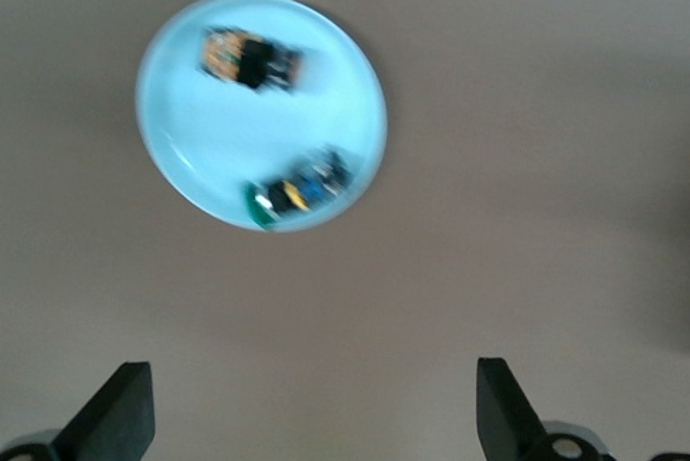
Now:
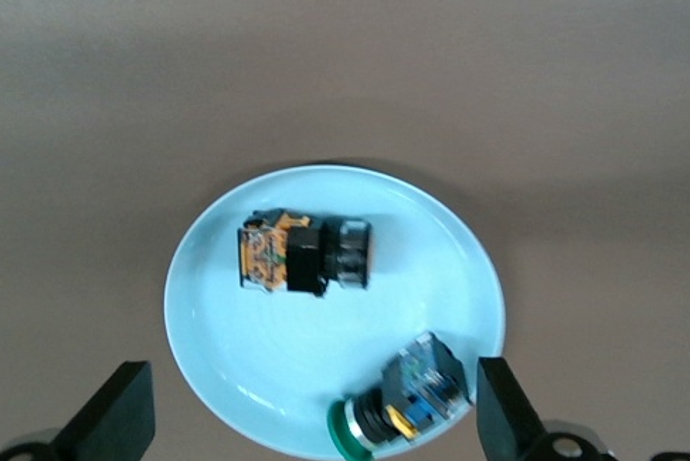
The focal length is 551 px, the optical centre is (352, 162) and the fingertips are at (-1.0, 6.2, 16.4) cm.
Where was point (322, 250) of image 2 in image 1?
[267, 58]
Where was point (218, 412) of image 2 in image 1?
[164, 170]
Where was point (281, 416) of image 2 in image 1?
[211, 188]
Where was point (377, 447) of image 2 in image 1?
[280, 217]
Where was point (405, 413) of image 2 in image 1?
[303, 192]
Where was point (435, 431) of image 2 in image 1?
[323, 212]
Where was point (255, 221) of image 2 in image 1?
[221, 31]
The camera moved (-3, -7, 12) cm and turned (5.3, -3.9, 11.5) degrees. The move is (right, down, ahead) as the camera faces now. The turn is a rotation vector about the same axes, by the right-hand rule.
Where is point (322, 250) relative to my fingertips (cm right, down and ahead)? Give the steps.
In image 1: (267, 58)
Lens distortion: small
Corrected for the turn = (267, 58) rotated by (-5.3, 3.9, -11.5) degrees = (292, 125)
Disparity in y = 125 - 250 = -125 px
Pixels from centre = 125 - 162 = -37 px
Depth = (focal length * move down - pixels from centre * move ahead) / disparity = (551 * (-7) - (-37) * 12) / (-125) = (-3857 - (-444)) / (-125) = -3413 / (-125) = 27.3 cm
Right of the camera = (x - centre x) * depth / focal length = (322 - 352) * 27.3 / 551 = -1.5 cm
Down from the camera = (y - centre y) * depth / focal length = (250 - 162) * 27.3 / 551 = 4.4 cm
From the fingertips = (right, down, depth) - fingertips = (-1.5, 4.4, 27.3) - (-1.0, 6.2, 16.4) = (-0.5, -1.8, 10.9) cm
Is that point where the fingertips would close? no
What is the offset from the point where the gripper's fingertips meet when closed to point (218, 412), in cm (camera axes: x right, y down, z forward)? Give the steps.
In image 1: (164, 170)
Lens distortion: small
Corrected for the turn = (164, 170) rotated by (-5.3, 3.9, -11.5) degrees = (214, 253)
Disparity in y = 253 - 412 = -159 px
Pixels from centre = 253 - 162 = 91 px
Depth = (focal length * move down - pixels from centre * move ahead) / disparity = (551 * (-7) - 91 * 12) / (-159) = (-3857 - 1092) / (-159) = -4949 / (-159) = 31.1 cm
Right of the camera = (x - centre x) * depth / focal length = (218 - 352) * 31.1 / 551 = -7.6 cm
Down from the camera = (y - centre y) * depth / focal length = (412 - 162) * 31.1 / 551 = 14.1 cm
From the fingertips = (right, down, depth) - fingertips = (-7.6, 14.1, 31.1) - (-1.0, 6.2, 16.4) = (-6.6, 7.9, 14.7) cm
Is that point where the fingertips would close? no
